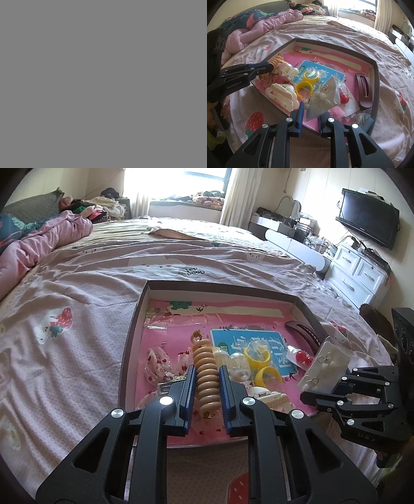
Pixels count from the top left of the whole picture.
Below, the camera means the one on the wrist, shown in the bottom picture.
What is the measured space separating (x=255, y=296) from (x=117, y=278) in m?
0.287

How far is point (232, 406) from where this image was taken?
0.076 m

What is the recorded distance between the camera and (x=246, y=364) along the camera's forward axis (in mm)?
165

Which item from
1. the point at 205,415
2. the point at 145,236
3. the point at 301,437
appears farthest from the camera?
the point at 145,236

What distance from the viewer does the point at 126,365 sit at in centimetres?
13.4

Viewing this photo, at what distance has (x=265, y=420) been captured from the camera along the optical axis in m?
0.063

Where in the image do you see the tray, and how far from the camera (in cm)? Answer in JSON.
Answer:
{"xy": [134, 322], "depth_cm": 17.1}

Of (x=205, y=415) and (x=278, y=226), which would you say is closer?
(x=205, y=415)

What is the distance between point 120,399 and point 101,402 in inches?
1.82

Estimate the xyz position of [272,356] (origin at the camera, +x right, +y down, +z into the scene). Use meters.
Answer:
(0.093, 0.033, 0.211)

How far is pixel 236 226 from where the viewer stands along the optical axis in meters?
2.212

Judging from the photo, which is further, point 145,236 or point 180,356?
point 145,236

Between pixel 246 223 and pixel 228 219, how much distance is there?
1.166 feet

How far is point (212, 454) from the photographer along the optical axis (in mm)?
114

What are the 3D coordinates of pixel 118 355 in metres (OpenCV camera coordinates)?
(-0.105, 0.027, 0.170)

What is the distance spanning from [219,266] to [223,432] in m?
0.386

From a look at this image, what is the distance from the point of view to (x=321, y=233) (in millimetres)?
1322

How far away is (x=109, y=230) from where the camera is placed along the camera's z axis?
76.4cm
